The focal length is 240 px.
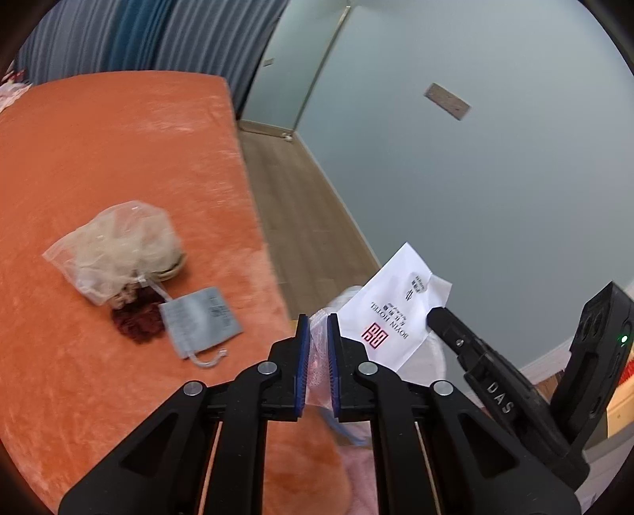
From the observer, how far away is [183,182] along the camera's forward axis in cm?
42.4

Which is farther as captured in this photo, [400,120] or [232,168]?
[400,120]

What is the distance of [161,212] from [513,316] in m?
1.062

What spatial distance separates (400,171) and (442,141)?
0.274 meters

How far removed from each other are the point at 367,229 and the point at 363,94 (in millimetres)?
853

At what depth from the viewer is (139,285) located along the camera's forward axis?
0.761 feet

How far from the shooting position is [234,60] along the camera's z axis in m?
1.264

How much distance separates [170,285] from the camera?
0.294 meters

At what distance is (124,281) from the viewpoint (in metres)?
0.215

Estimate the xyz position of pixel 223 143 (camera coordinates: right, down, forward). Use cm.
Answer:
(-25.6, -30.9, 57.6)

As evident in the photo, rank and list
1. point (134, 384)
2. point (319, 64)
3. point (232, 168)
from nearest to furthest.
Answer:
point (134, 384) < point (232, 168) < point (319, 64)

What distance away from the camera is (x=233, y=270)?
36.1cm

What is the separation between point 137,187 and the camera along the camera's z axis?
36.3 cm

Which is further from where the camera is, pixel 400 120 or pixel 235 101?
pixel 235 101

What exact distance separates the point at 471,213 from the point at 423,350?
67.8 cm

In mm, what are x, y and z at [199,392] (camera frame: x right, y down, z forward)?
(-40, 46, 67)

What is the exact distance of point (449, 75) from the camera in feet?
2.539

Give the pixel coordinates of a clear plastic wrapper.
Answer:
(317, 356)

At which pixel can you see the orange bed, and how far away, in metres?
(118,158), 0.379 metres
